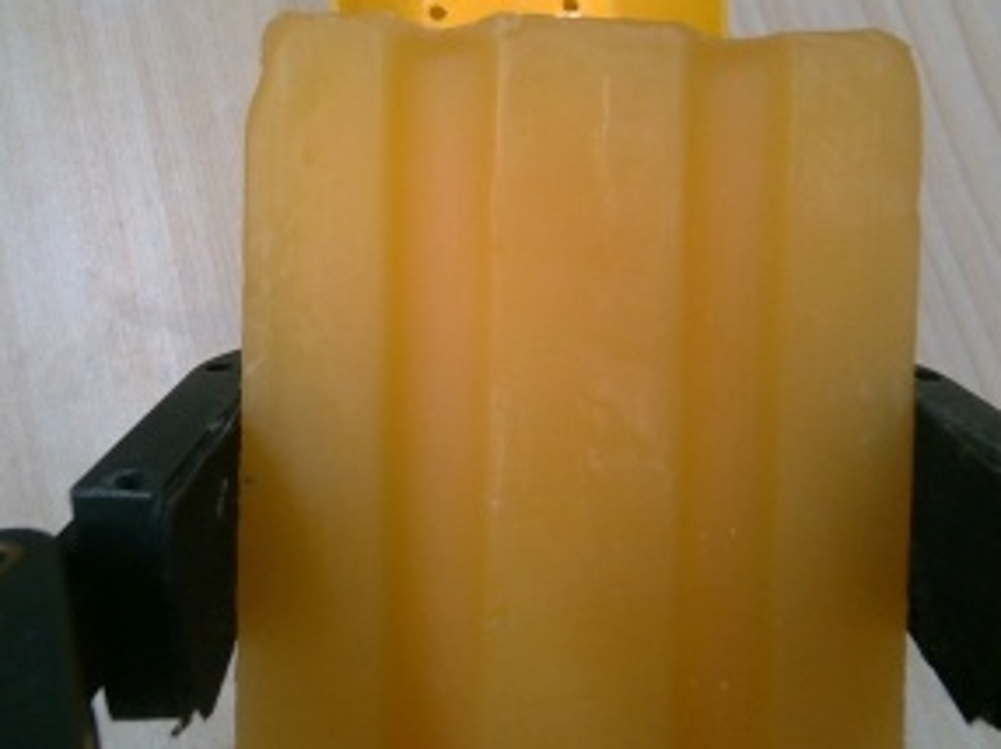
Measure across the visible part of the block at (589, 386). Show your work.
Actual size ≈ 6.6 cm
Edge pixels: (241, 382), (910, 390)
Size in the image = sqrt((910 - 241)^2 + (390 - 382)^2) = 669 px
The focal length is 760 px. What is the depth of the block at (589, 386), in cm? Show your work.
Depth = focal length * actual size / size in the image = 760 * 6.6 / 669 = 7.5 cm
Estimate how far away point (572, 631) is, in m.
0.072
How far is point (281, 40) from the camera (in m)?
0.074
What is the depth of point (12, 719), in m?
0.047
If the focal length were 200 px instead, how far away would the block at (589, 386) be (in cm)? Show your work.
Depth = focal length * actual size / size in the image = 200 * 6.6 / 669 = 2.0 cm
